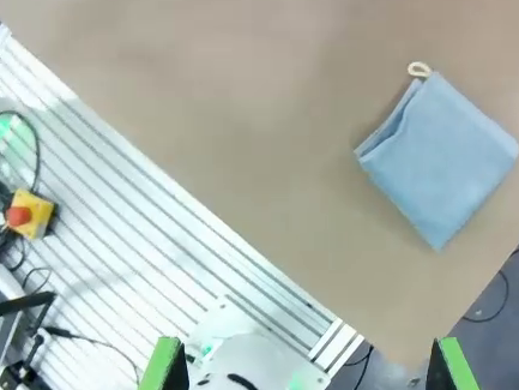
Operator: teleop here, will the blue-grey towel at [439, 159] fit between the pads at 0.1 m open?
Robot: No
Operator: Compute the depth of the blue-grey towel at [439, 159] in camera coordinates. (in m) A rough figure will do. Number only.
Robot: 0.55
